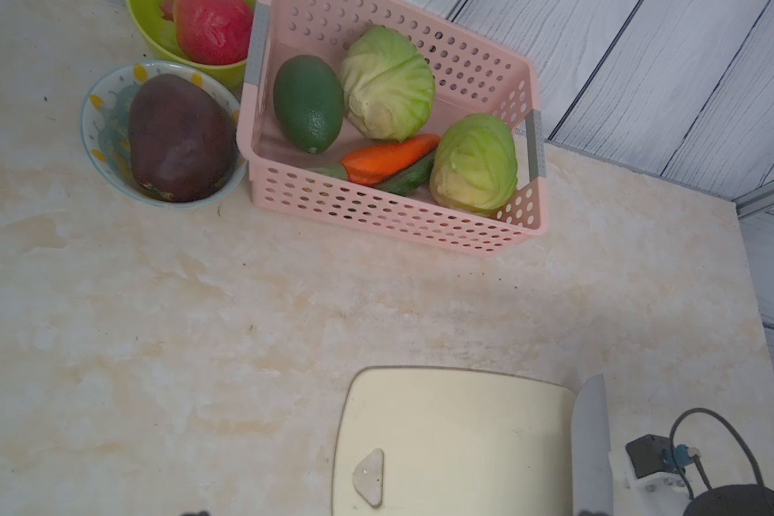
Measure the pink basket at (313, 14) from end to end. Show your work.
Real size ≈ 30.2 cm
Edges: (245, 73), (543, 138)
Size in the image = √((543 - 245)² + (138 - 73)²) = 305 px
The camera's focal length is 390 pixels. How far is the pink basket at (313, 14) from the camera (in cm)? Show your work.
Distance = focal length · real size / size in the image = 390 · 30.2 / 305 = 38.6 cm
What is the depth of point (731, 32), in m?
0.442
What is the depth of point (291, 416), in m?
0.334
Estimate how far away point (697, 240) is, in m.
0.610
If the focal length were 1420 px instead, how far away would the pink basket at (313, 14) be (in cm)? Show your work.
Distance = focal length · real size / size in the image = 1420 · 30.2 / 305 = 140.6 cm
